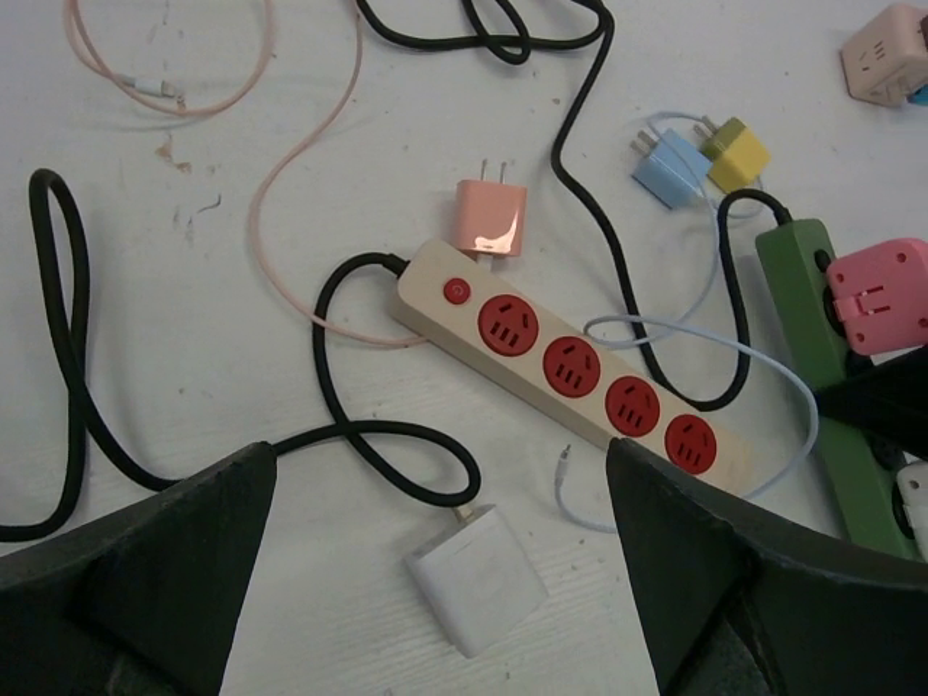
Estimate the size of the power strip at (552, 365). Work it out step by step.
Actual size: about 24.7 cm
Endpoints: (404, 271), (745, 487)
Apparent size = sqrt((745 - 404)^2 + (487 - 271)^2) = 404 px
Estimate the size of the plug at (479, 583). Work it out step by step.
Actual size: about 5.8 cm
Endpoints: (447, 532), (509, 630)
Apparent size = sqrt((509 - 447)^2 + (630 - 532)^2) = 116 px
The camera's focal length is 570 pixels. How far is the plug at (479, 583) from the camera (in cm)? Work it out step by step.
Depth = focal length * actual size / apparent size = 570 * 5.8 / 116 = 28.5 cm
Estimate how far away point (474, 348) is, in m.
0.316
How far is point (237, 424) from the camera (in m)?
0.299
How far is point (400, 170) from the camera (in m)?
0.366
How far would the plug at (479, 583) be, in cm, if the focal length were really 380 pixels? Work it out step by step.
Depth = focal length * actual size / apparent size = 380 * 5.8 / 116 = 19.0 cm
